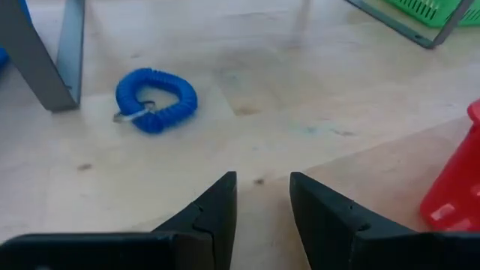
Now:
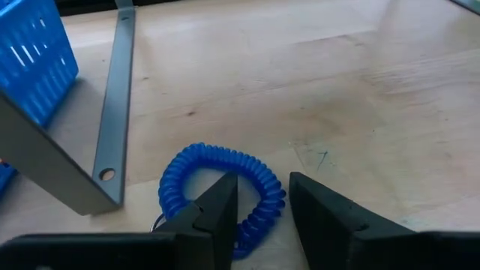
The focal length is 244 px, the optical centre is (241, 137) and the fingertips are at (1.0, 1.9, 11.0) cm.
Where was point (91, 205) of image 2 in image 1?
[56, 99]
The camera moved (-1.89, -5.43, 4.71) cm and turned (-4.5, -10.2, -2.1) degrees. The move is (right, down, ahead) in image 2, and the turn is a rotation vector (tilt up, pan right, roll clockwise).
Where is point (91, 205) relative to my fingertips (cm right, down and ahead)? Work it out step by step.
In image 1: (56, 99)
Lens distortion: small
Corrected for the turn = (56, 99) rotated by (4.5, 10.2, 2.1) degrees = (116, 79)
Shift in y = 79 − 205 = -126 px
Pixels from centre = 79 − 137 = -58 px
Depth = (focal length × move down − pixels from centre × move ahead) / shift = (244 × (-5.43) − (-58) × 4.71) / (-126) = (-1324.92 − (-273.18)) / (-126) = -1051.74 / (-126) = 8.3 cm
Right of the camera = (x − centre x) × depth / focal length = (91 − 241) × 8.3 / 244 = -5.1 cm
Down from the camera = (y − centre y) × depth / focal length = (205 − 137) × 8.3 / 244 = 2.3 cm
Offset = (right, down, depth) − fingertips = (-5.1, 2.3, 8.3) − (1.0, 1.9, 11.0) = (-6.1, 0.4, -2.7) cm
Is that point where the fingertips would close? no
